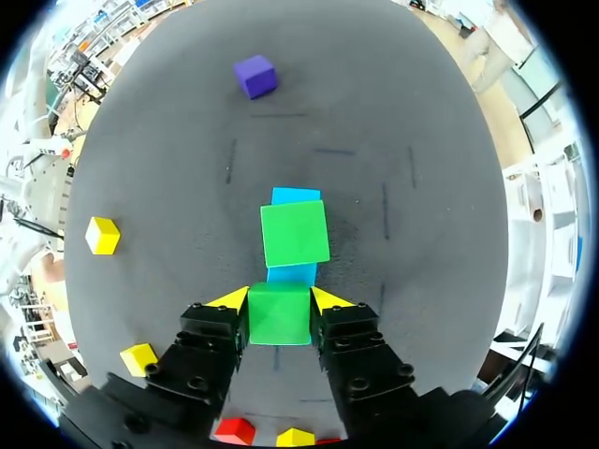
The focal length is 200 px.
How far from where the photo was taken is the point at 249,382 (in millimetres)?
132

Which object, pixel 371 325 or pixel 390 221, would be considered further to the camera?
pixel 390 221

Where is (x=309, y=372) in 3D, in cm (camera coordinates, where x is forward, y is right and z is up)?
(13.0, 1.9, -13.2)

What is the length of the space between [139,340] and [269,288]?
193 mm

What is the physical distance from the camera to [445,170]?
0.472ft

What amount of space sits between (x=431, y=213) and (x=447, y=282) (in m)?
0.07

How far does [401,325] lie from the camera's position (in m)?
0.13

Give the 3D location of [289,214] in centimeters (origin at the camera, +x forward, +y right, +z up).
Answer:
(9.4, 0.1, 0.2)

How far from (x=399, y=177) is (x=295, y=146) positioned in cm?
9.3

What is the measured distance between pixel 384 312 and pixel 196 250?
0.16 metres

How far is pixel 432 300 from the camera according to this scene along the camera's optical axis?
12.9 cm

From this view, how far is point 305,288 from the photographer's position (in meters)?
0.10

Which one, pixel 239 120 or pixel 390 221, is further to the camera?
pixel 239 120

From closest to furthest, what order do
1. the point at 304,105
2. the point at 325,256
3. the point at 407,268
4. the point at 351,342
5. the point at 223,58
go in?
the point at 351,342 → the point at 325,256 → the point at 407,268 → the point at 304,105 → the point at 223,58

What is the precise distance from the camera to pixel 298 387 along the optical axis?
0.13 metres

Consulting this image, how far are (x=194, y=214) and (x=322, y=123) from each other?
138 millimetres

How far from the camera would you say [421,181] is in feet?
0.48

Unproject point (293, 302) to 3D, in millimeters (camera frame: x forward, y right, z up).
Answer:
(88, 3, -40)

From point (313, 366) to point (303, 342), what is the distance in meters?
0.08

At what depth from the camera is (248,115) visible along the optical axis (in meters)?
0.17

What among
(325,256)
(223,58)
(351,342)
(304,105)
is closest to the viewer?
(351,342)

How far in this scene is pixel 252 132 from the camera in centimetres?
16.3

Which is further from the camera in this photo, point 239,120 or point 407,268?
point 239,120
